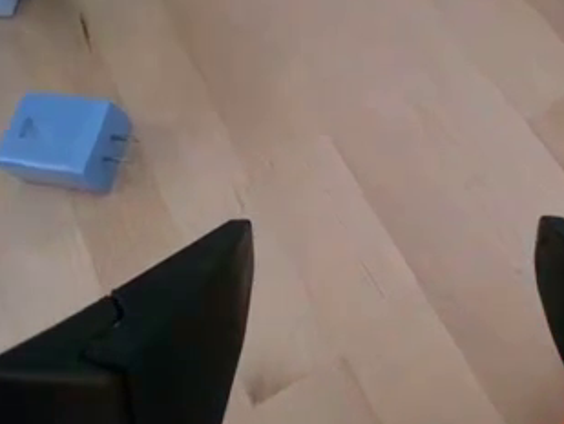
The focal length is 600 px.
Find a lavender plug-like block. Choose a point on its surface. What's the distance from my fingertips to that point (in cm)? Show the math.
Where the fingertips would meet: pixel (401, 247), depth ≈ 10.9 cm
Lavender plug-like block: pixel (62, 137), depth ≈ 31.1 cm
Ahead = object depth - fingertip depth = 31.1 - 10.9 = 20.2 cm
Right of the fingertips ≈ -15.8 cm
Down from the fingertips ≈ -2.3 cm
Straight-line distance = √(ahead² + right² + down²) = √(20.2² + (-15.8)² + (-2.3)²) = 25.7 cm
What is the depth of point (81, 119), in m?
0.31
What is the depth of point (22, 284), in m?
0.31
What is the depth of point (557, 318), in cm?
9.7
